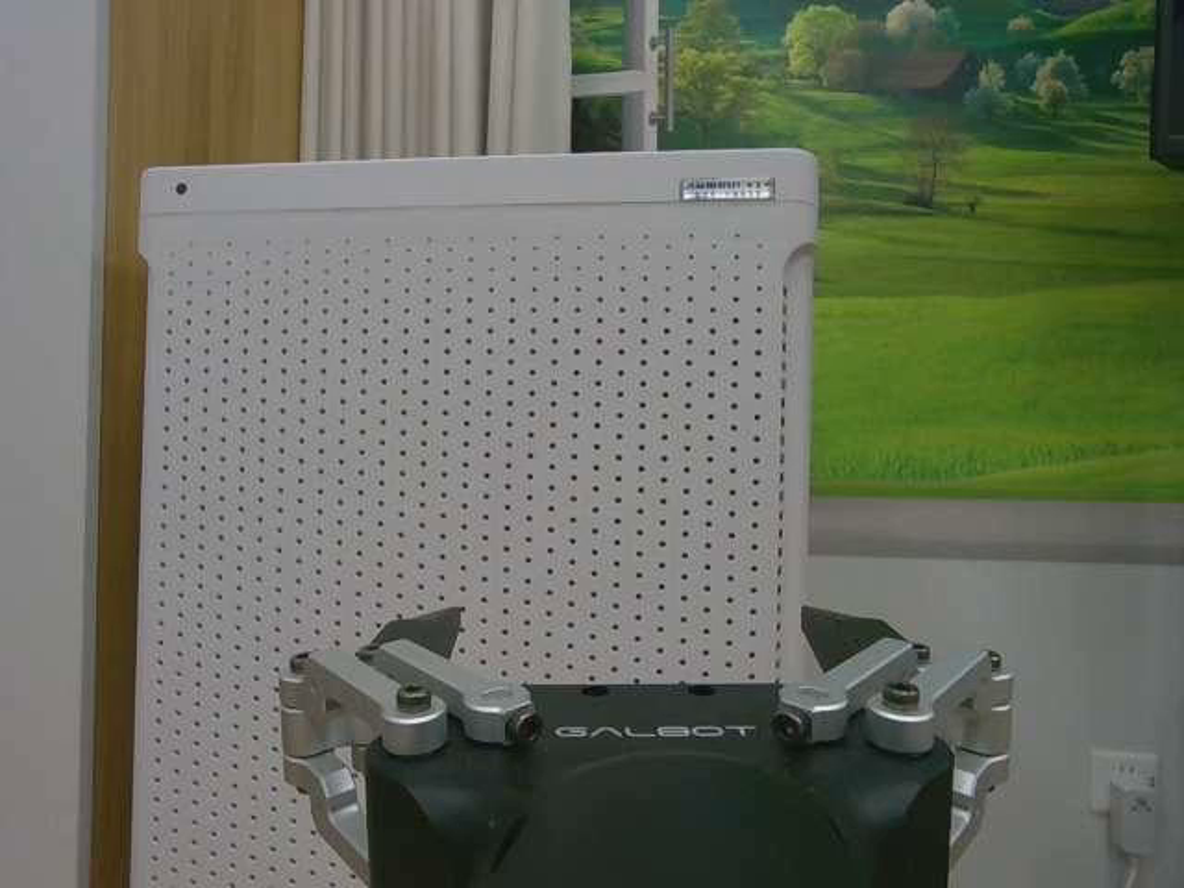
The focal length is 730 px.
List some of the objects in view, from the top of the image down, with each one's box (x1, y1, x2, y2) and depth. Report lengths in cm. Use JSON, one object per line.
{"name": "green landscape picture", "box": [662, 0, 1184, 501], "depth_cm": 101.5}
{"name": "beige curtain", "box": [302, 0, 572, 159], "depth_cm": 98.8}
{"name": "white perforated panel", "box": [135, 152, 814, 888], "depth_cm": 55.9}
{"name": "white wall socket", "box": [1092, 749, 1158, 812], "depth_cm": 98.7}
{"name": "white power plug", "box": [1108, 773, 1158, 888], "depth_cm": 95.7}

